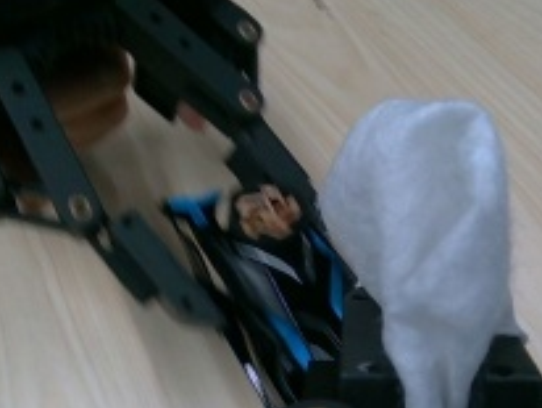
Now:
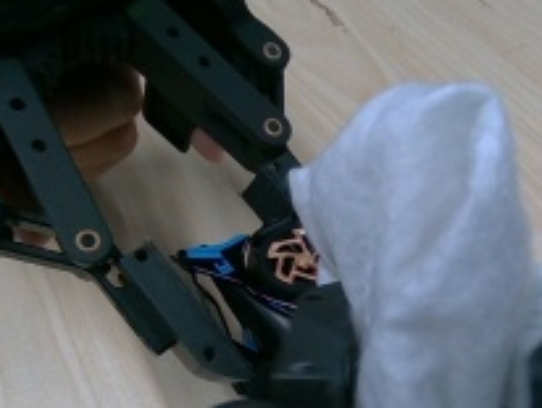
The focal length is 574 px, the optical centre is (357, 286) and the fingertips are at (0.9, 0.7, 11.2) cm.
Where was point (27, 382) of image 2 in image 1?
[25, 334]
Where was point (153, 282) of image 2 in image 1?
[138, 244]
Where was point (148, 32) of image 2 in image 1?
[133, 19]
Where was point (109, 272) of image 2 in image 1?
[99, 234]
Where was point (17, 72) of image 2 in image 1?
[17, 59]
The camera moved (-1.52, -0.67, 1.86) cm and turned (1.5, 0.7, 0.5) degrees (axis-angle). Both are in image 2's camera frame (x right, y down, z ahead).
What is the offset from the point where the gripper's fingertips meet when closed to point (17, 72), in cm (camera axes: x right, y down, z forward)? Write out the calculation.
Same point in image 1: (17, 59)
Lens distortion: small, but the parallax is too slight for a reliable depth
Depth ≈ 12.9 cm
Right of the camera = (x - centre x) × depth / focal length = (17 - 357) × 12.9 / 574 = -7.6 cm
Down from the camera = (y - centre y) × depth / focal length = (72 - 286) × 12.9 / 574 = -4.8 cm
From the fingertips = (right, down, depth) - fingertips = (-7.6, -4.8, 12.9) - (0.9, 0.7, 11.2) = (-8.5, -5.5, 1.7) cm
Between the fingers? no
